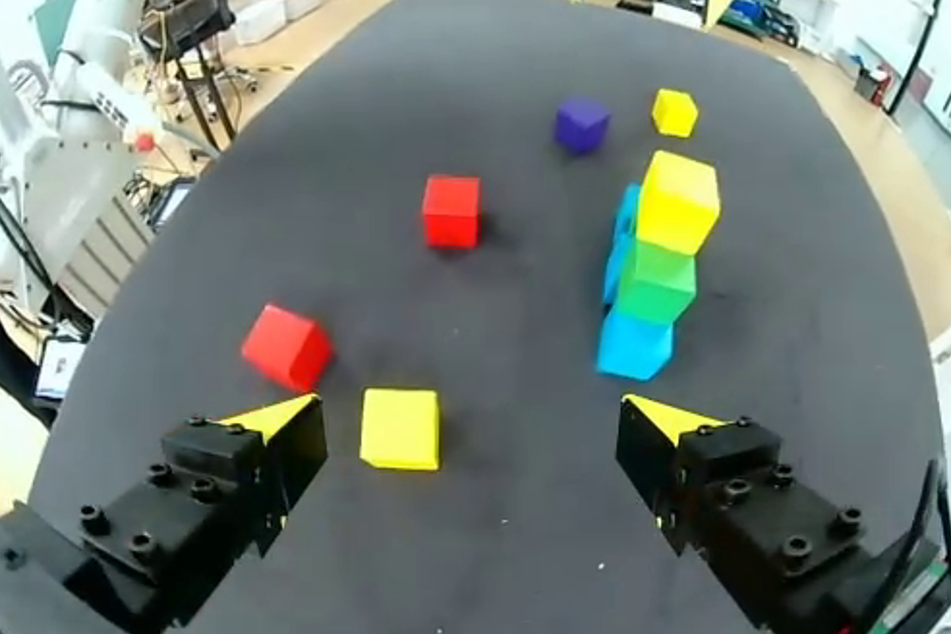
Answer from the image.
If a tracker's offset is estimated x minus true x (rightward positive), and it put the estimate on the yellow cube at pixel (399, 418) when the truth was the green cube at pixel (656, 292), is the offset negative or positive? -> negative
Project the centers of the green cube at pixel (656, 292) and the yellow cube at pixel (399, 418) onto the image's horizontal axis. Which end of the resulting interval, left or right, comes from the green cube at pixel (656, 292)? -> right
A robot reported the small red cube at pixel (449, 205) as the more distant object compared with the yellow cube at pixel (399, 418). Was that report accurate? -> yes
